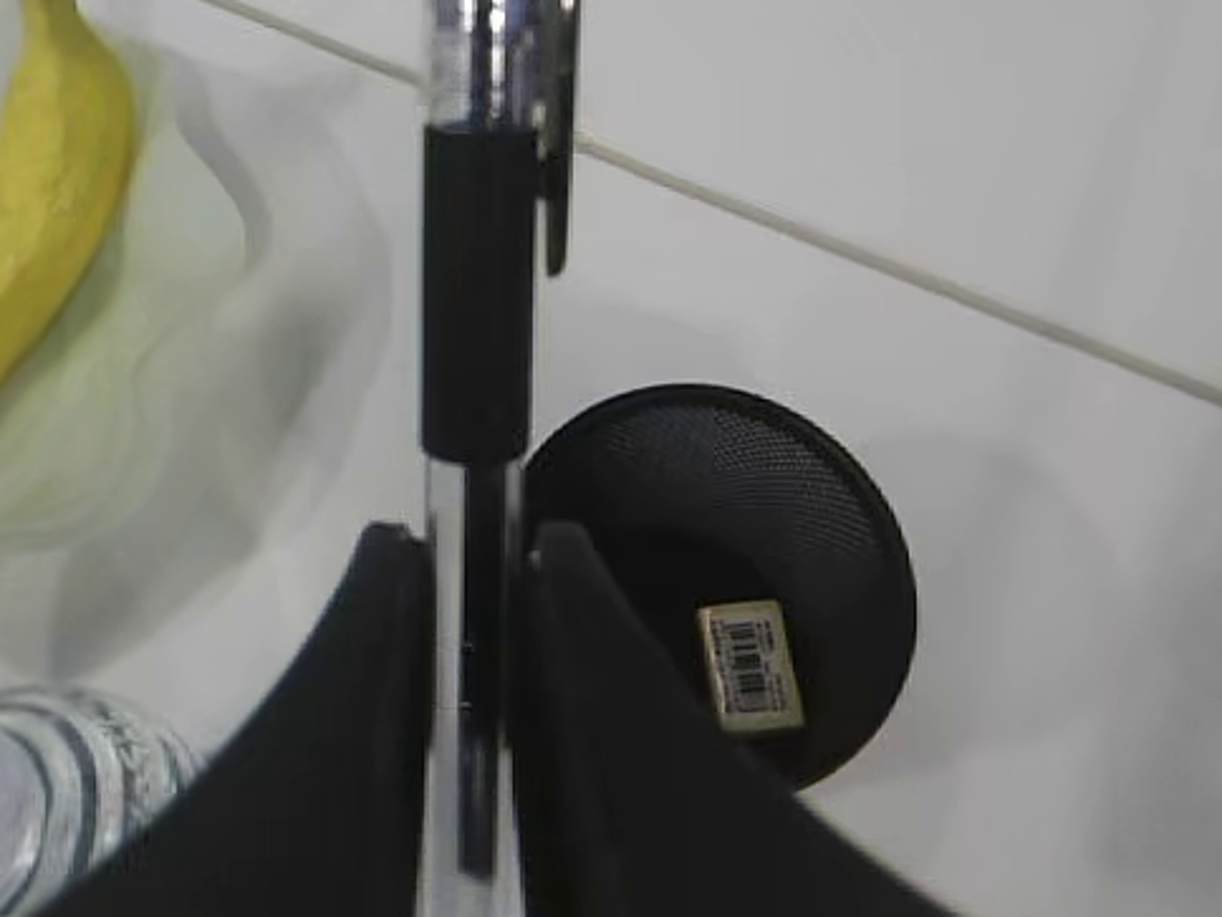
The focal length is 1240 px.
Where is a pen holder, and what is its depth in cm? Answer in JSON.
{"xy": [806, 503], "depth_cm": 28.1}
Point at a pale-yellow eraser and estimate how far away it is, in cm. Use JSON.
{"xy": [748, 660], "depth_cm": 32.3}
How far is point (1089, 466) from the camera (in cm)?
35.9
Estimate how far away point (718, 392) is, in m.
0.265
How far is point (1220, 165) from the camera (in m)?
0.404
